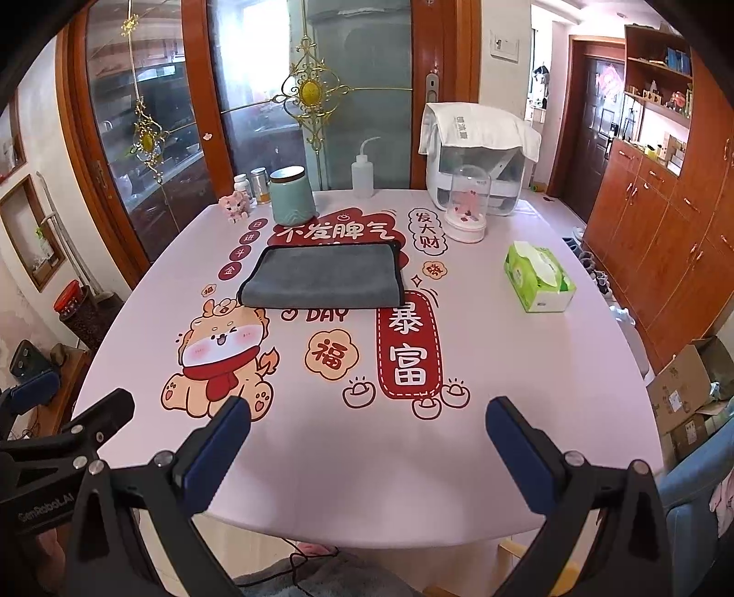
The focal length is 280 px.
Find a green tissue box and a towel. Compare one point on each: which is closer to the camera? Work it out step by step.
Green tissue box: pixel (539, 278), depth ≈ 42.0 cm
Towel: pixel (320, 275), depth ≈ 52.4 cm
Compare the depths: 42.0 < 52.4
Closer: green tissue box
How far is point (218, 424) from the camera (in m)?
0.086
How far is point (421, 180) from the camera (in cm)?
81.7
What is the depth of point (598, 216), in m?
1.575
